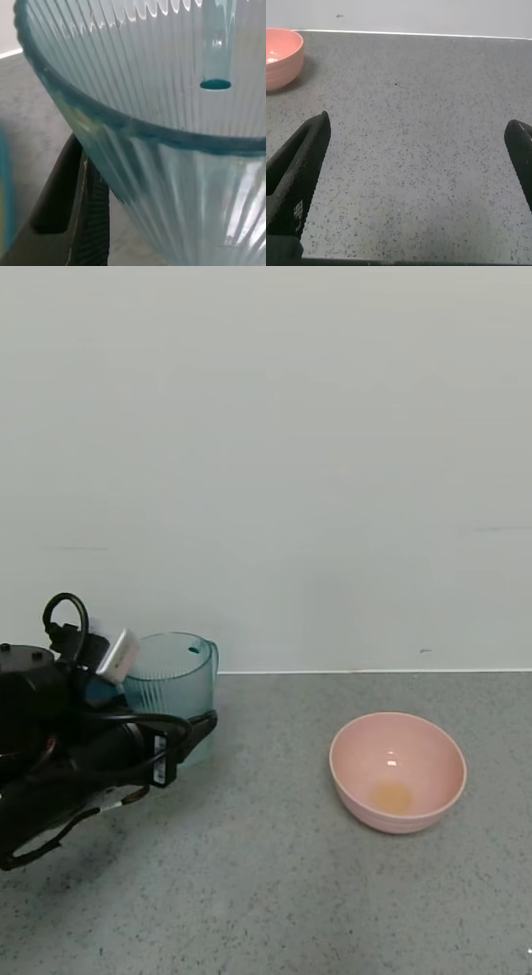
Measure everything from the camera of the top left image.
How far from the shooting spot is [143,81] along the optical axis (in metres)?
0.131

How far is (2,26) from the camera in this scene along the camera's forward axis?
1.145 feet

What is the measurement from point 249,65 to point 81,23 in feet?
0.224

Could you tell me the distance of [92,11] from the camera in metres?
0.102

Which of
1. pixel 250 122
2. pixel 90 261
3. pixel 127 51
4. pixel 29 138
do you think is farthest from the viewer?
pixel 29 138

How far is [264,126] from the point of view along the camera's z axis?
0.457 ft

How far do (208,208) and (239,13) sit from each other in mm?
84

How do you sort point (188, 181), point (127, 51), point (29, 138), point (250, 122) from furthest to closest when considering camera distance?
point (29, 138), point (250, 122), point (127, 51), point (188, 181)

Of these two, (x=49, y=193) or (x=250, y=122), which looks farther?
(x=250, y=122)

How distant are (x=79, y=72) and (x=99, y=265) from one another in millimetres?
53

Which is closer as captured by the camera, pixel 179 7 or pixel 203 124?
pixel 179 7

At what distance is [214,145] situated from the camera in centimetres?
4.6

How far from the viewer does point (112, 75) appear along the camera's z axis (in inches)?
4.56

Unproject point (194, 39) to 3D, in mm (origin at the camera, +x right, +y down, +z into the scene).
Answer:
(24, -36, 129)

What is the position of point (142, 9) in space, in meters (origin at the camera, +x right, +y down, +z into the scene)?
(0.004, -0.042, 0.116)

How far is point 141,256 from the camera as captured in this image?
253mm

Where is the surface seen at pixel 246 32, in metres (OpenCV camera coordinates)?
(0.043, -0.038, 0.121)

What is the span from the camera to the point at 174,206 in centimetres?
6.7

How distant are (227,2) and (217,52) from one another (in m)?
0.021

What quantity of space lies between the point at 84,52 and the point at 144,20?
3.0 cm

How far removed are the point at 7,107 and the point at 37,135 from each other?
0.048 metres

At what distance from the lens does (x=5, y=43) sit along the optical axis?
1.197 feet

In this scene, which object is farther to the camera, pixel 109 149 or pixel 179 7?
pixel 179 7
